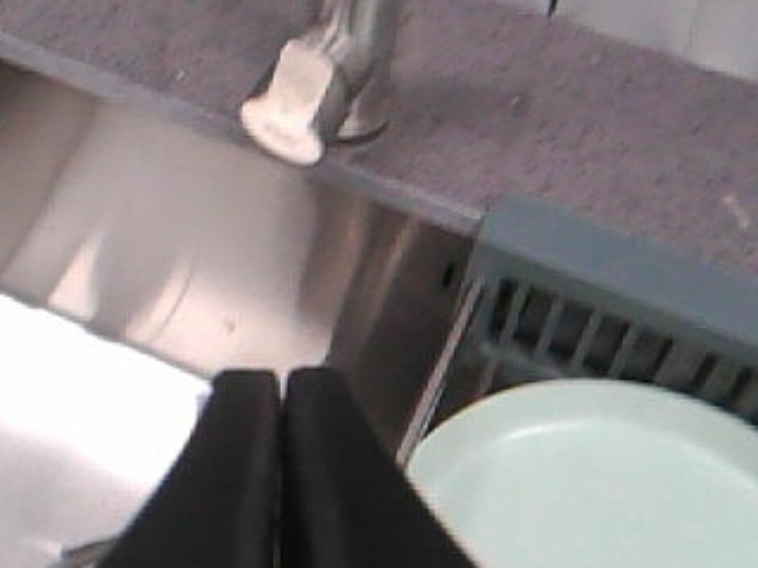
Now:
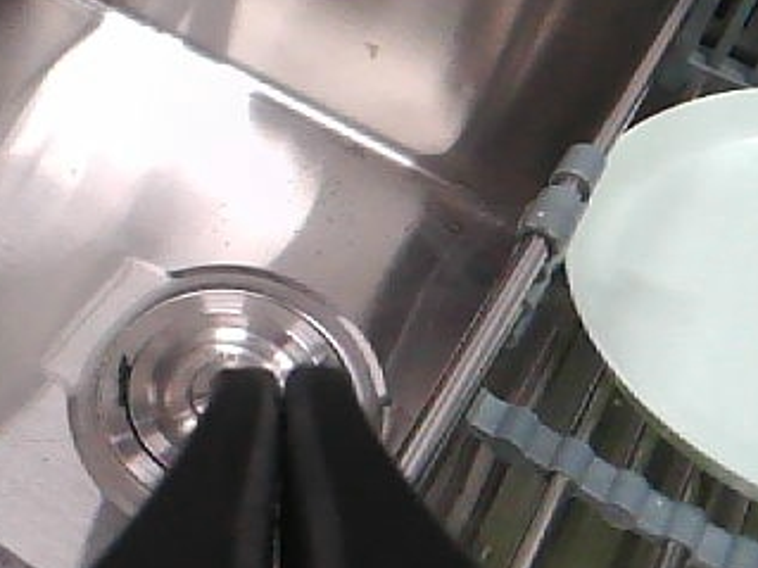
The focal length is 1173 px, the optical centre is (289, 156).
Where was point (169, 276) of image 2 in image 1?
[64, 555]
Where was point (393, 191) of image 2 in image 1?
hidden
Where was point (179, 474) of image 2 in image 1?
on the gripper
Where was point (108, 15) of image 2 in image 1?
out of view
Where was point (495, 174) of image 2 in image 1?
hidden
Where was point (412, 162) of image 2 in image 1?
hidden
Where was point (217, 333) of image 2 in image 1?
out of view
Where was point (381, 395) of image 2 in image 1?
out of view
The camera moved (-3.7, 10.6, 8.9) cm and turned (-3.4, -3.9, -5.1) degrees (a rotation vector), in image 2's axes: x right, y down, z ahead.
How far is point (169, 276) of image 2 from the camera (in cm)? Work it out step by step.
Same point in image 1: (64, 555)
Lens distortion: small
With the camera's turn undone = (64, 555) rotated by (3.4, 3.9, 5.1) degrees = (119, 457)
Disparity in y = 457 − 276 = 181 px
Pixels from centre = 457 − 156 = 301 px
Depth = (focal length × move down − pixels from centre × move ahead) / disparity = (1173 × 10.6 − 301 × 8.9) / 181 = (12433.8 − 2678.9) / 181 = 9754.9 / 181 = 53.9 cm
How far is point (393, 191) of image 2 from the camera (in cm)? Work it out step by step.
Same point in image 1: hidden, so can't triangulate
Depth by eye ≈ 58.7 cm
